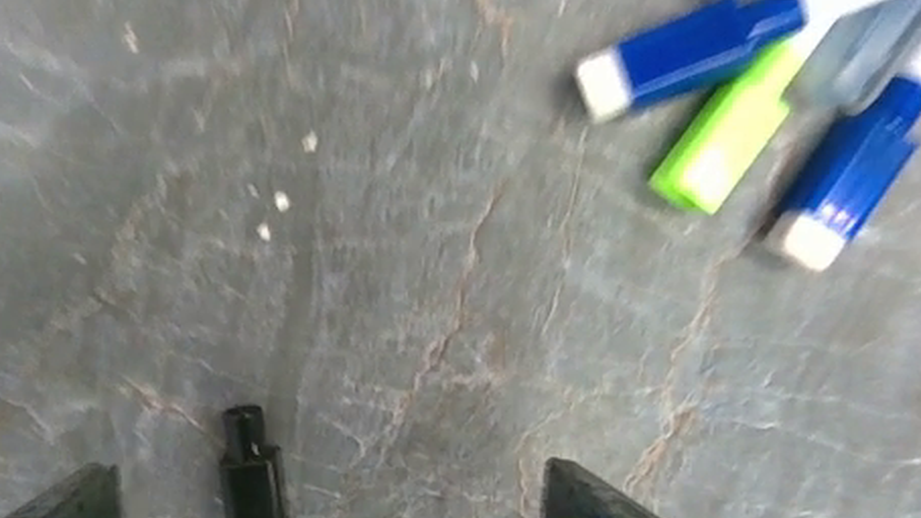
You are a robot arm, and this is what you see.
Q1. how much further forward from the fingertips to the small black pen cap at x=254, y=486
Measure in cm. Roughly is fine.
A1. 2 cm

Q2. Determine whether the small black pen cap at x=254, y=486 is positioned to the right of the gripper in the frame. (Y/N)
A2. N

